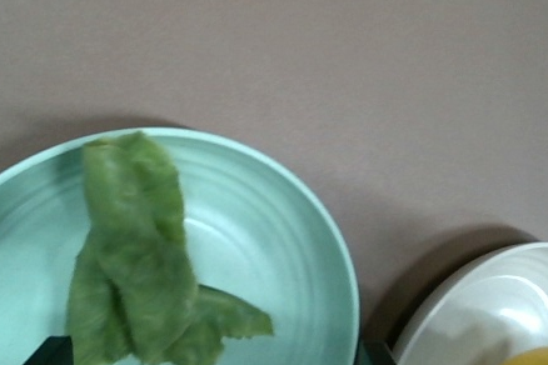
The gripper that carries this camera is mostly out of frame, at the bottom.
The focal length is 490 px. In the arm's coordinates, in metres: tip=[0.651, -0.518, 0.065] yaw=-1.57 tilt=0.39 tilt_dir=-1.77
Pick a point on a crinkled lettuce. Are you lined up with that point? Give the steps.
Crinkled lettuce: pixel (139, 303)
Where the gripper would land: (185, 313)
Error right in the image ~ -0.020 m
Error up in the image ~ 0.010 m
Image right, in the arm's axes = (cos(yaw), sin(yaw)) = (cos(-1.57), sin(-1.57)) = (0.001, -1.000)
Image up, in the arm's axes = (-sin(yaw), cos(yaw)) = (1.000, 0.001)
Move = error right * image right + error up * image up = -0.020 * (0.001, -1.000) + 0.010 * (1.000, 0.001) = (0.010, 0.020) m
Goal = tip + move = (0.651, -0.518) + (0.010, 0.020) = (0.661, -0.498) m
Length of the move = sqrt(0.010**2 + 0.020**2) = 0.022 m
Lined up (within 0.02 m)? 0.022 >= 0.02, so no
